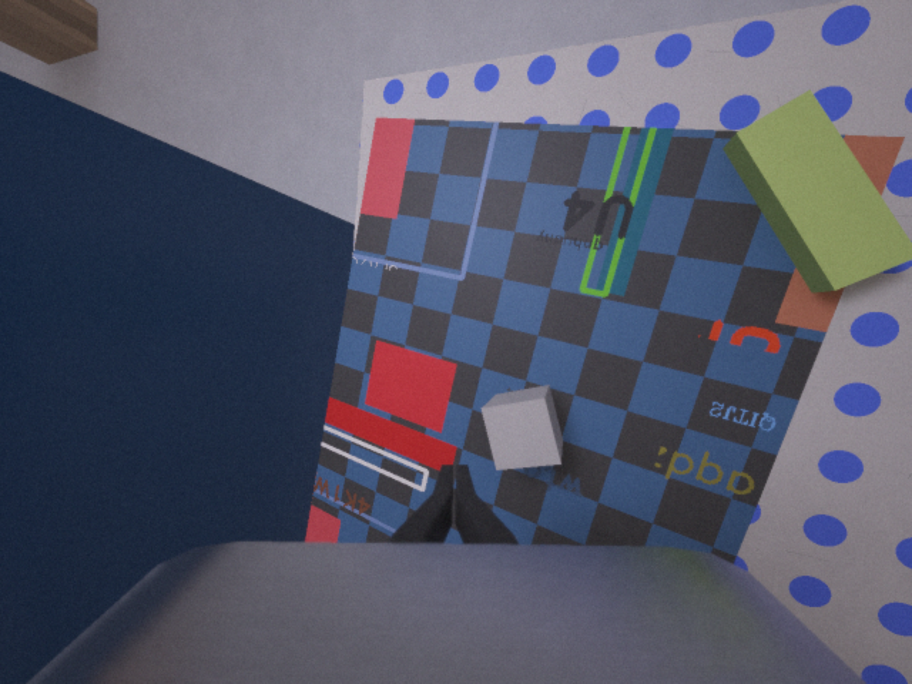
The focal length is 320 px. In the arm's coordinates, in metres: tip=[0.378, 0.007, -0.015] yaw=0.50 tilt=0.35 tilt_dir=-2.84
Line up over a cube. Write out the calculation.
Cube: at (523, 429)
Spot straight below the gripper: (496, 422)
Error right in the image ~ 0.016 m
Error up in the image ~ -0.003 m
Image right, in the arm's axes = (cos(yaw), sin(yaw)) = (cos(0.50), sin(0.50)) = (0.878, 0.479)
Image up, in the arm's axes = (-sin(yaw), cos(yaw)) = (-0.479, 0.878)
Move = error right * image right + error up * image up = 0.016 * (0.878, 0.479) + (-0.003) * (-0.479, 0.878) = (0.015, 0.005) m
Target = tip + move = (0.378, 0.007) + (0.015, 0.005) = (0.393, 0.012) m
Distance to move = sqrt(0.015**2 + 0.005**2) = 0.016 m
Already lined up (within 0.02 m)? 0.016 < 0.02, so yes
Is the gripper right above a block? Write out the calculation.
Block: at (817, 197)
Spot straight below the gripper: (496, 422)
Error right in the image ~ 0.143 m
Error up in the image ~ 0.118 m
Image right, in the arm's axes = (cos(yaw), sin(yaw)) = (cos(0.50), sin(0.50)) = (0.878, 0.479)
Image up, in the arm's axes = (-sin(yaw), cos(yaw)) = (-0.479, 0.878)
Move = error right * image right + error up * image up = 0.143 * (0.878, 0.479) + 0.118 * (-0.479, 0.878) = (0.069, 0.172) m
Target = tip + move = (0.378, 0.007) + (0.069, 0.172) = (0.447, 0.179) m
Distance to move = sqrt(0.069**2 + 0.172**2) = 0.185 m
Lined up (within 0.02 m)? 0.185 >= 0.02, so no
